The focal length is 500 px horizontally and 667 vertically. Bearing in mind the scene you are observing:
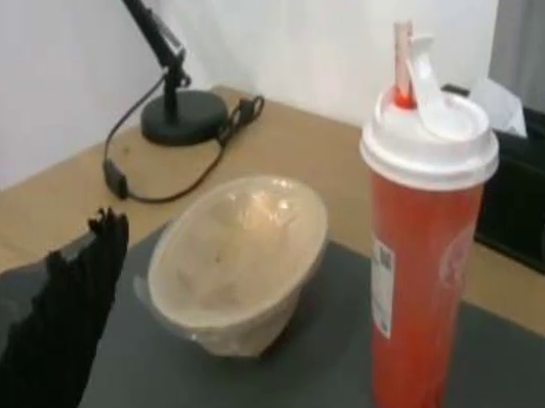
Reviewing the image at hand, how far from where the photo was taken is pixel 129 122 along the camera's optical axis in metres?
1.201

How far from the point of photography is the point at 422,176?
0.972 feet

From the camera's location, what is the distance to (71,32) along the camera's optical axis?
1.091 meters

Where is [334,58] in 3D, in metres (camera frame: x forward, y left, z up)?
(0.851, -0.106, 0.184)

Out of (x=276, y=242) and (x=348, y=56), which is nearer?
(x=276, y=242)

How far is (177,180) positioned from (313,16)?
32.5cm

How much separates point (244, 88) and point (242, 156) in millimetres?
255

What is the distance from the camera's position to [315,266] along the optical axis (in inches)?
17.07

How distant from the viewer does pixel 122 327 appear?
492 millimetres

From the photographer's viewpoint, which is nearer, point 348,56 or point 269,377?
point 269,377

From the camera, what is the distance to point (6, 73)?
3.463 ft

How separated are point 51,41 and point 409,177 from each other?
98.2 cm

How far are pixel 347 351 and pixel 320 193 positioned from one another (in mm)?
250

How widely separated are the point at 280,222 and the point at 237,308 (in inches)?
3.62

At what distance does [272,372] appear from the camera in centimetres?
44.0

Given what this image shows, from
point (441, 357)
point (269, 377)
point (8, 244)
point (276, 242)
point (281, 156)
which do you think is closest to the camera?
point (441, 357)

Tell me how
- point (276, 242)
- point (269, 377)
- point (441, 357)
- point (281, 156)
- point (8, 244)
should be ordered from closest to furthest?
point (441, 357)
point (269, 377)
point (276, 242)
point (8, 244)
point (281, 156)

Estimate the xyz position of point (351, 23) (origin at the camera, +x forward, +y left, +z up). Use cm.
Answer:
(81.2, -12.9, 22.0)

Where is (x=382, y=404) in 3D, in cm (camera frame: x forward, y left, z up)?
(39.5, -8.9, -12.2)

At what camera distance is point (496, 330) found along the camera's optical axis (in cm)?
46.4

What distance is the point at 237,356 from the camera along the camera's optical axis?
0.441 meters

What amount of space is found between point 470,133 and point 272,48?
2.186ft

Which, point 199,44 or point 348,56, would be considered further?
point 199,44
